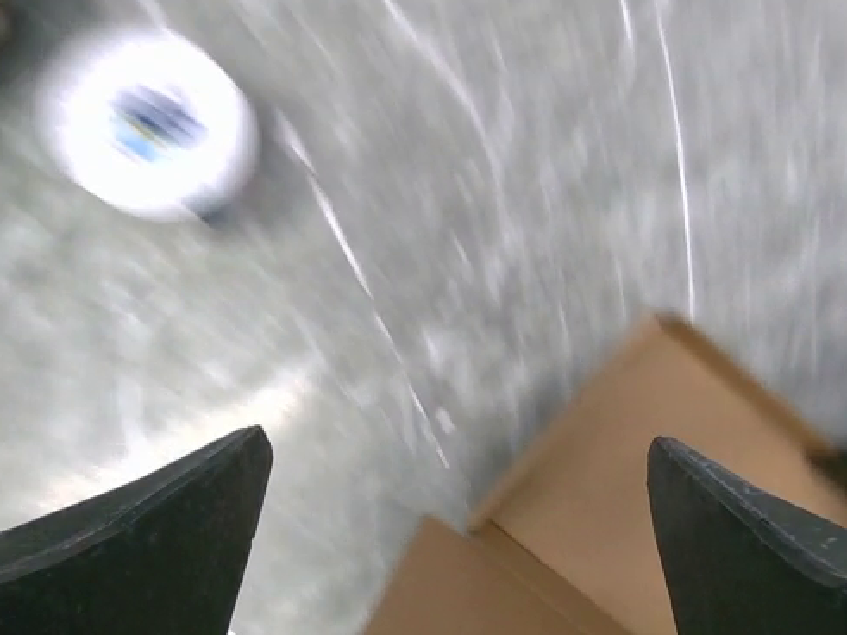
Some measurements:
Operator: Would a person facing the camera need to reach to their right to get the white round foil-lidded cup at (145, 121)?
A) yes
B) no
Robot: A) yes
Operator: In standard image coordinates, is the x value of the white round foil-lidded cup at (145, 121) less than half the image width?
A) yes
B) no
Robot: A) yes
